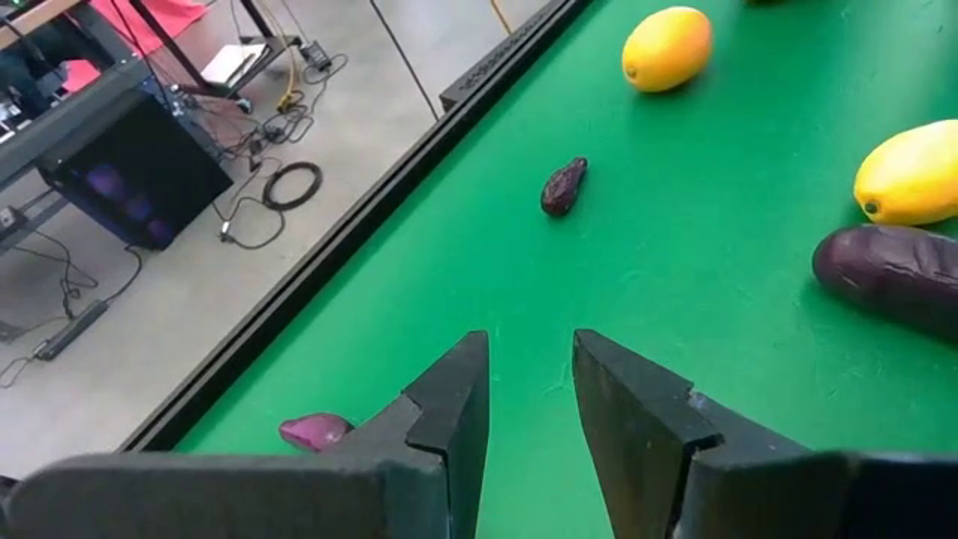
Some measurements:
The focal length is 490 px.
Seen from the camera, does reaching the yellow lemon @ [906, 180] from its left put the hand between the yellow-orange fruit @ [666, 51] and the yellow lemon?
yes

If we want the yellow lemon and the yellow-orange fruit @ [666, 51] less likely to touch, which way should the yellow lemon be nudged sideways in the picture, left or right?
right

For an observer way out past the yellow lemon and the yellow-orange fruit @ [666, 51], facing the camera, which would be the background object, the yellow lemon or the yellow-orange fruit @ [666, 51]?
the yellow lemon

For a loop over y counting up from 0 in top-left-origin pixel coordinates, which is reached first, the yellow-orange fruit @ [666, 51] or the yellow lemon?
the yellow-orange fruit

